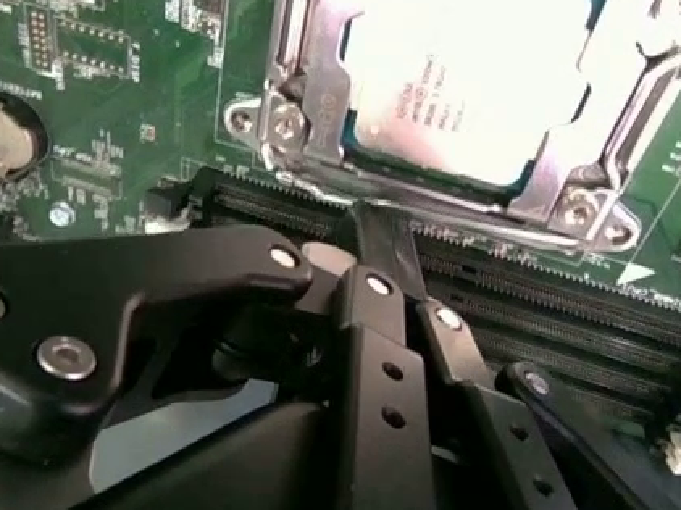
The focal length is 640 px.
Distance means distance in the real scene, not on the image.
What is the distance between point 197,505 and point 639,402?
148mm

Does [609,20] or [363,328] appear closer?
[363,328]

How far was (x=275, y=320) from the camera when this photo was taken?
0.364ft

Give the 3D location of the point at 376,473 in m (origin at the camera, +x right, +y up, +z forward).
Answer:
(0.004, -0.025, 0.072)

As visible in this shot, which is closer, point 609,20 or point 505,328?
point 609,20

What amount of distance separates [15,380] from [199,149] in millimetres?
110

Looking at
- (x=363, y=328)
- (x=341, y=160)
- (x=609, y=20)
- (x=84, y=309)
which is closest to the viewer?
(x=84, y=309)

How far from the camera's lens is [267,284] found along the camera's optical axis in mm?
107

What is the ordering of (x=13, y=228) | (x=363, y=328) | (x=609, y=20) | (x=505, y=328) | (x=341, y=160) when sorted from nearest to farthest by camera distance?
(x=363, y=328) → (x=609, y=20) → (x=341, y=160) → (x=505, y=328) → (x=13, y=228)

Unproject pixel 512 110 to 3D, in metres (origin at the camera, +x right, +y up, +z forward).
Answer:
(0.036, 0.030, 0.136)

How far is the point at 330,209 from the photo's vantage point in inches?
6.61

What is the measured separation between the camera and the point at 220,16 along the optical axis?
147 mm

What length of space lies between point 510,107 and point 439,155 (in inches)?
0.72

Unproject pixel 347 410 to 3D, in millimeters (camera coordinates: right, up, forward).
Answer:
(1, -20, 82)

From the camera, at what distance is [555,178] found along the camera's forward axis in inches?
5.64

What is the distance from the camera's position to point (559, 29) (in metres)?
0.126

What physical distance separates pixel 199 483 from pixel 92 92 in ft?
0.419

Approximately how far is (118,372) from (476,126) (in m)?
0.095

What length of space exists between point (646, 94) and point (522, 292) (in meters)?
0.059

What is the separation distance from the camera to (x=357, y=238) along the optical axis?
0.474ft

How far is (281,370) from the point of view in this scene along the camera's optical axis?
0.114 m

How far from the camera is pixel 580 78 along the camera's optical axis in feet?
0.428

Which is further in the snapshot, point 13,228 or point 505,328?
point 13,228
